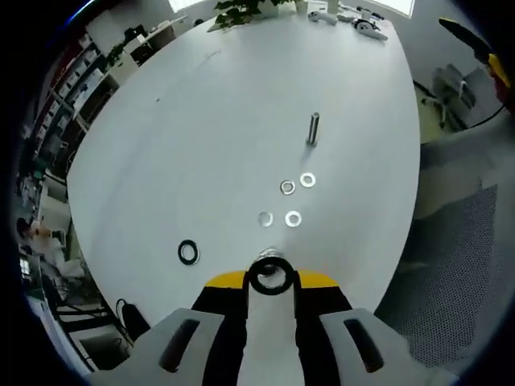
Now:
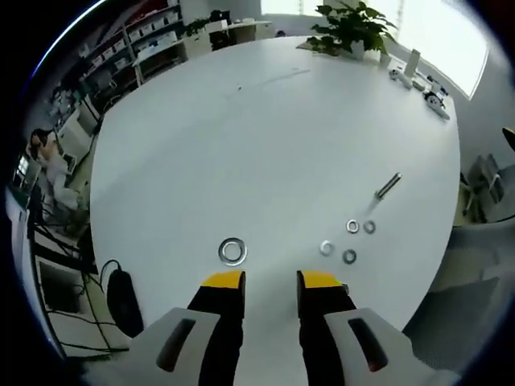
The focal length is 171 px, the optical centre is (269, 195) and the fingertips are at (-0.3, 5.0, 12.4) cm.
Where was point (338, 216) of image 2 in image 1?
[269, 183]
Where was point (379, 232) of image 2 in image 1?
[319, 183]
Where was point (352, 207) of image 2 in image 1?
[283, 166]
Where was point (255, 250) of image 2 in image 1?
[205, 245]
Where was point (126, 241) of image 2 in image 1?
[122, 278]
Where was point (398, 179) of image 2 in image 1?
[318, 120]
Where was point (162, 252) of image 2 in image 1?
[146, 274]
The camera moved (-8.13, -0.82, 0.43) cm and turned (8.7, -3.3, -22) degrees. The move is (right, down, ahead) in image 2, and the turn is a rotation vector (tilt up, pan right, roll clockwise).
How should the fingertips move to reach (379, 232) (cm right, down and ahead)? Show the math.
Same point in image 1: (319, 183)
Lens distortion: too large to triangulate
Depth by eye ≈ 20.3 cm
Right of the camera ≈ 15.7 cm
Down from the camera ≈ 5.1 cm
From the fingertips = (right, down, depth) - fingertips = (15.7, 5.1, 20.3) - (-0.3, 5.0, 12.4) = (16.0, 0.1, 7.9) cm
If I closed now, would that point be between the fingertips? no
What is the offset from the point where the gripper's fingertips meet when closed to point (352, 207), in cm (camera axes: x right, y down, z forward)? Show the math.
Same point in image 1: (283, 166)
Lens distortion: too large to triangulate
Depth by eye ≈ 22.2 cm
Right of the camera ≈ 11.8 cm
Down from the camera ≈ 1.7 cm
From the fingertips = (right, down, depth) - fingertips = (11.8, 1.7, 22.2) - (-0.3, 5.0, 12.4) = (12.1, -3.3, 9.8) cm
If I closed now, would that point be between the fingertips? no
